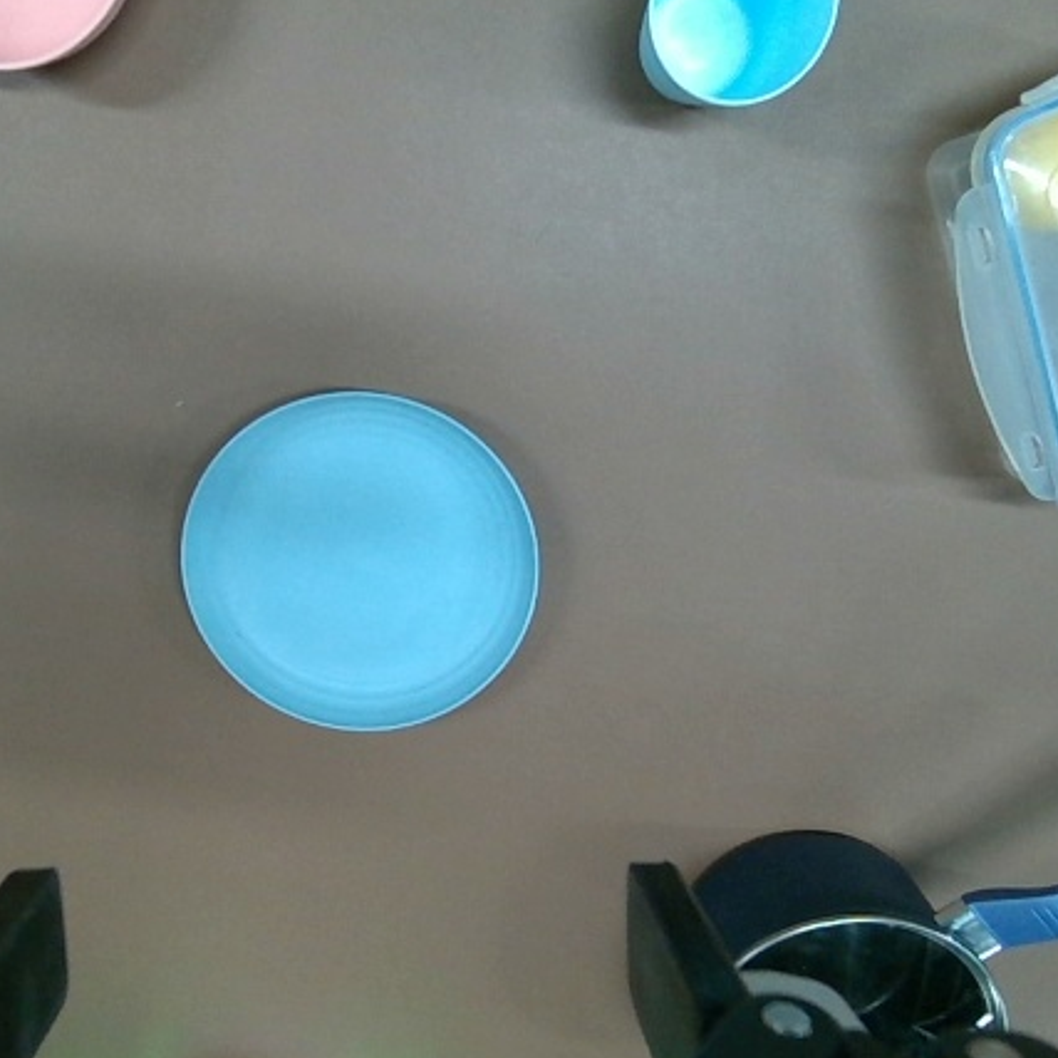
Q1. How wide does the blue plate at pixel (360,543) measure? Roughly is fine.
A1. 20 cm

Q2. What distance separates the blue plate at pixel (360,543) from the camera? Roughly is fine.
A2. 55 cm

